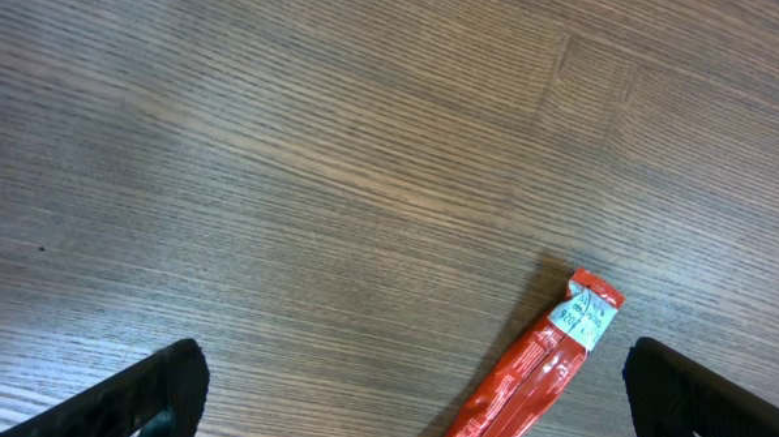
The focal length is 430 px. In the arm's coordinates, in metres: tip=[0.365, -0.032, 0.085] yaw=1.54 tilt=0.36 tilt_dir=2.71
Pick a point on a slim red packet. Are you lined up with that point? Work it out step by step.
Slim red packet: at (526, 381)
Going straight down, the gripper lands at: (385, 260)
Error right in the image: about 0.065 m
Error up in the image: about -0.057 m
Image right, in the arm's axes = (cos(yaw), sin(yaw)) = (cos(1.54), sin(1.54)) = (0.031, 1.000)
Image up, in the arm's axes = (-sin(yaw), cos(yaw)) = (-1.000, 0.031)
Move = error right * image right + error up * image up = 0.065 * (0.031, 1.000) + (-0.057) * (-1.000, 0.031) = (0.059, 0.063) m
Target = tip + move = (0.365, -0.032) + (0.059, 0.063) = (0.424, 0.031) m
Distance to move = sqrt(0.059^2 + 0.063^2) = 0.086 m
Lined up (within 0.02 m)? 0.086 >= 0.02, so no
